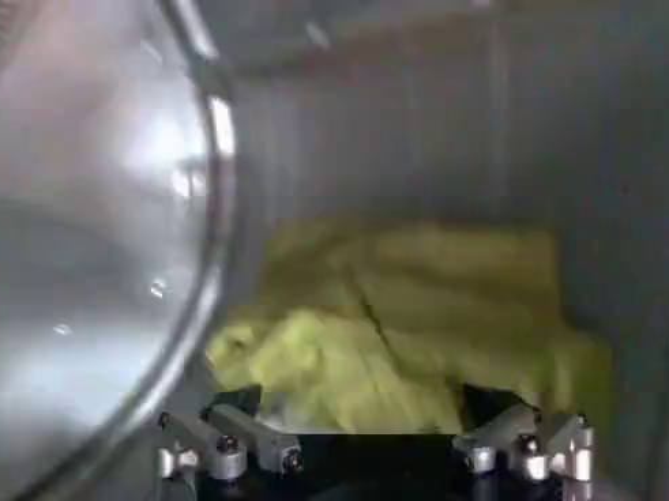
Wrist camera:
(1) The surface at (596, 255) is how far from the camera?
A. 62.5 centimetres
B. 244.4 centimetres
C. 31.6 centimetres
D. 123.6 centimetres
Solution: C
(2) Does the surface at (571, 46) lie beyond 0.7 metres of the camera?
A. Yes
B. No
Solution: B
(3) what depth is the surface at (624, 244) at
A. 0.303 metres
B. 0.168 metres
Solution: A
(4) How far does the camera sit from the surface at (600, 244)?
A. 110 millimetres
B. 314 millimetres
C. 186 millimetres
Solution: B
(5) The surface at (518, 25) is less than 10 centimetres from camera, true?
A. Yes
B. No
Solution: B
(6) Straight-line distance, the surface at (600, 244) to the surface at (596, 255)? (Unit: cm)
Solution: 0.8 centimetres
